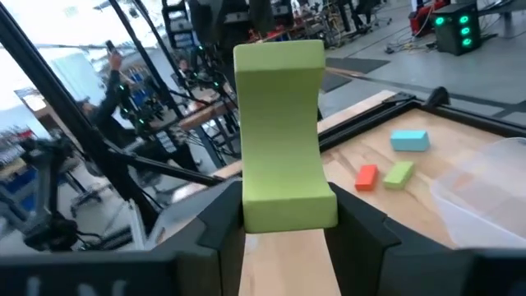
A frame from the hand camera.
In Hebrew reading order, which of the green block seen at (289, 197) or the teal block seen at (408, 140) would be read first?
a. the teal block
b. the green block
a

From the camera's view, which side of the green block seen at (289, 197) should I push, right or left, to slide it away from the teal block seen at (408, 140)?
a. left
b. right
b

